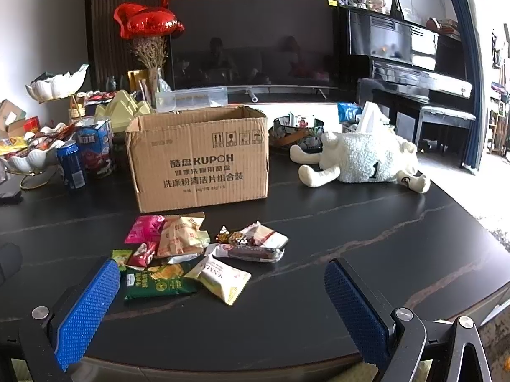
For the sentence 'the plain brown cardboard box at [176, 152] is ___ than the dark green packet at [162, 280]', which word would give a wrong statement, bigger or smaller?
Answer: Smaller.
If the robot shifts sideways to the camera's right, does it go away from or toward the plain brown cardboard box at [176, 152]?
Answer: Away from.
Which of the plain brown cardboard box at [176, 152] or the dark green packet at [162, 280] could be photographed in full against the smaller backdrop?
Answer: The dark green packet.
